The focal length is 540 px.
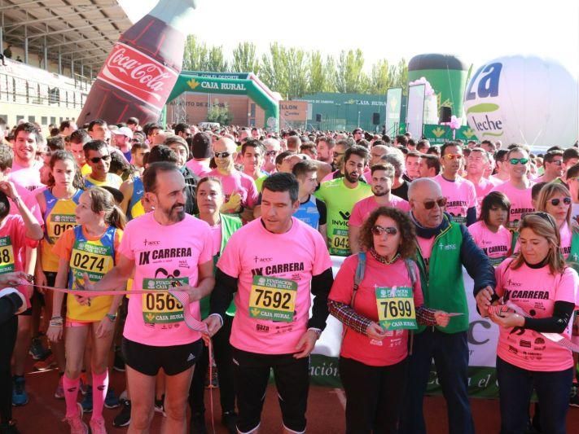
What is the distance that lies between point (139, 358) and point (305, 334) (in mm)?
972

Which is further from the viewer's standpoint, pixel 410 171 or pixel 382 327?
pixel 410 171

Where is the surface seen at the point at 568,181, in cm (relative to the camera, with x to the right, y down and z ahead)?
(300, -38, 580)

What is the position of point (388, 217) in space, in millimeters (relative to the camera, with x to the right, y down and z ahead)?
(583, 5, 3199)

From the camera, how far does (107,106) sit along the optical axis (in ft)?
46.0

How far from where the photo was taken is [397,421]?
11.0 ft

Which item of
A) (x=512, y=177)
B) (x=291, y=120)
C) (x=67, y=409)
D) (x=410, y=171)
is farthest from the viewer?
(x=291, y=120)

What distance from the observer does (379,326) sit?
120 inches

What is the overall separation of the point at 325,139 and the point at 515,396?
6473 mm

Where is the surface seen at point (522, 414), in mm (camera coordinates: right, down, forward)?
(1438, 1217, 3325)

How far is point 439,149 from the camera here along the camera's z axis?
36.9 ft

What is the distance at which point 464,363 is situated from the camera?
3531 millimetres

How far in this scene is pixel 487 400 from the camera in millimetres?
4810

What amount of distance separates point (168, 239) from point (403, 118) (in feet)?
178

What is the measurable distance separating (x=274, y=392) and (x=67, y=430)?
1.72 metres

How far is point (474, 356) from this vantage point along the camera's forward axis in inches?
189

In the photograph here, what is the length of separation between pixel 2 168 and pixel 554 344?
427 centimetres

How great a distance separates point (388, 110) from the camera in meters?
32.7

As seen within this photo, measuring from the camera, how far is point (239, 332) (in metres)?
3.25

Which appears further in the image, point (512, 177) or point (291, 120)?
point (291, 120)

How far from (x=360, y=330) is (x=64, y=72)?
1834 inches

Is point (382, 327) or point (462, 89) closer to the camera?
point (382, 327)

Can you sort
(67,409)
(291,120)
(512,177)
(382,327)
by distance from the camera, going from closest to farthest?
(382,327) → (67,409) → (512,177) → (291,120)
